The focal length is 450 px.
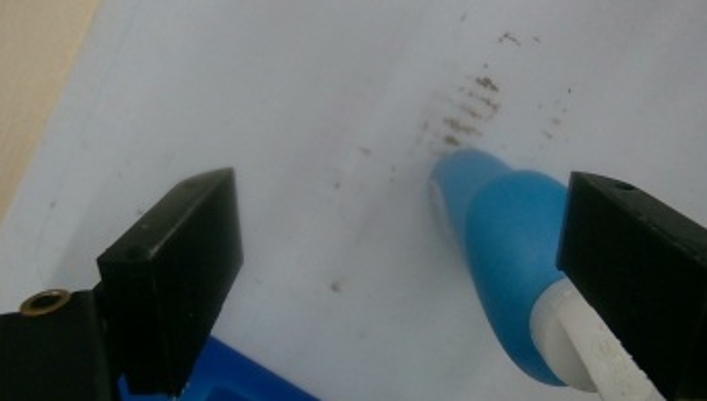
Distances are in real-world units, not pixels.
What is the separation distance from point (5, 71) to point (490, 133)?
36.9 centimetres

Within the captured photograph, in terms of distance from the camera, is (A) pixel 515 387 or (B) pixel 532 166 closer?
(B) pixel 532 166

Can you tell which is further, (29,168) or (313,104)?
(29,168)

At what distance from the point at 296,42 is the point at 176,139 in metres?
0.111

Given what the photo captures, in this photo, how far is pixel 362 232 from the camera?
0.326 m

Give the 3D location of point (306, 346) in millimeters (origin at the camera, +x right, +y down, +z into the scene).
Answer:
(-35, 110, 344)

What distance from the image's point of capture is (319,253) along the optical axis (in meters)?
0.331

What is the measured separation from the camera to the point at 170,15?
0.309m

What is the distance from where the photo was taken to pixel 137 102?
321 mm

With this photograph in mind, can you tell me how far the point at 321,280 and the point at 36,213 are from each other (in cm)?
22.3

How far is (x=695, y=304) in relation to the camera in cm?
6.7

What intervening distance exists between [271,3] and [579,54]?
0.212 meters

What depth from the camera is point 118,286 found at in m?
0.068

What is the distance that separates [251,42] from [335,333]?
22.0 cm

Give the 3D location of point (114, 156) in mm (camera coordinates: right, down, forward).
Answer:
(-176, -33, 329)

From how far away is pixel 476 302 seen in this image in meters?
0.329

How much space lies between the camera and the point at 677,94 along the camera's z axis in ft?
0.969

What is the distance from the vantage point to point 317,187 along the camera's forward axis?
32.3 cm

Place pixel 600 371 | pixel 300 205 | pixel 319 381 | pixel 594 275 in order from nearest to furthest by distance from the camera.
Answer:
pixel 594 275
pixel 600 371
pixel 300 205
pixel 319 381

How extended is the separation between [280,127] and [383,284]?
13.6 cm

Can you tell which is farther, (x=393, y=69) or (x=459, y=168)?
(x=393, y=69)

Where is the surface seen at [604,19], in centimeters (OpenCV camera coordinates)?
(16.7, -12.0, 29.1)

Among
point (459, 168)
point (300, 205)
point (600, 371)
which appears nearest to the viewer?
point (600, 371)
